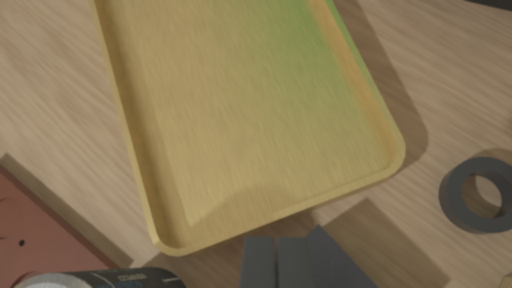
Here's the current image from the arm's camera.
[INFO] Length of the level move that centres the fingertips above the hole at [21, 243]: 21.1 cm
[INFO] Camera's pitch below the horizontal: 72 deg
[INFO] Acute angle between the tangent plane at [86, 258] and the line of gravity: 90 deg
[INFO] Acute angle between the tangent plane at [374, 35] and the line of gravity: 90 deg
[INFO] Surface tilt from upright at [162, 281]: 0 deg
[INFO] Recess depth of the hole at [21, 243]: 0.5 cm
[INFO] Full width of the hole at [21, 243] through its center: 0.5 cm
